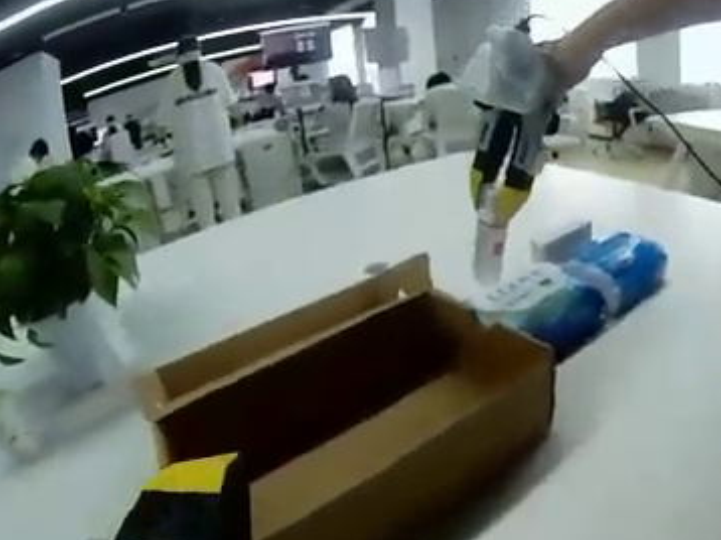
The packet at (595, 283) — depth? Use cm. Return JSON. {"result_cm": 41.8}
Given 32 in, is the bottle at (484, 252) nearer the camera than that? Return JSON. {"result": true}
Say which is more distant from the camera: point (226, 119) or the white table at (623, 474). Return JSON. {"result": "point (226, 119)"}
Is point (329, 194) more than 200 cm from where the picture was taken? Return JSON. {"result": false}
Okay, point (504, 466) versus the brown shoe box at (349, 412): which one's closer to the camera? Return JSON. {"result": "point (504, 466)"}
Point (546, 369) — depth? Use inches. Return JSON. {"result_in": 11.2}
